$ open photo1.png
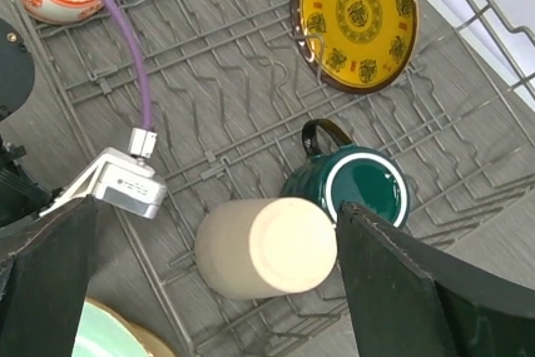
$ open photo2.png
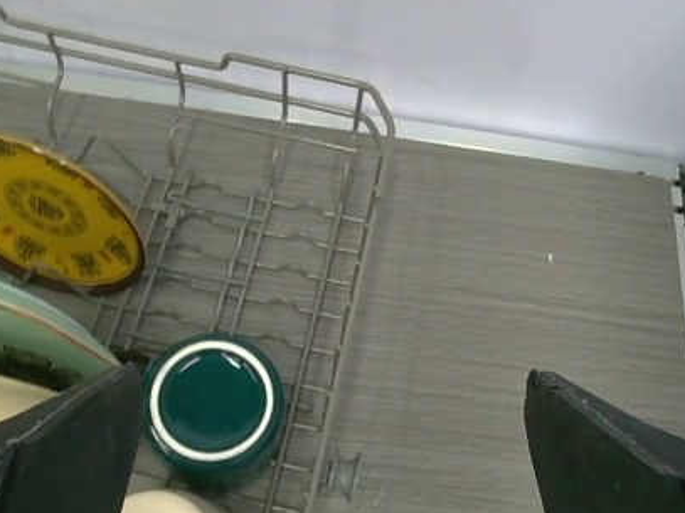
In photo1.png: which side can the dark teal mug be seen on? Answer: right
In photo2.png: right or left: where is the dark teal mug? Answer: left
